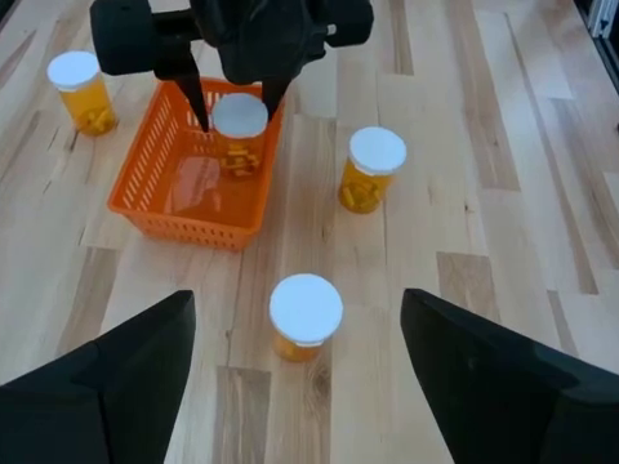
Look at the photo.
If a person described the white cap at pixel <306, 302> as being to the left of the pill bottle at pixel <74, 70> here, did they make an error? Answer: yes
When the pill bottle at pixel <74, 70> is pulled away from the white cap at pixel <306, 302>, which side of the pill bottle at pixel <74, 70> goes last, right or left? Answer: right
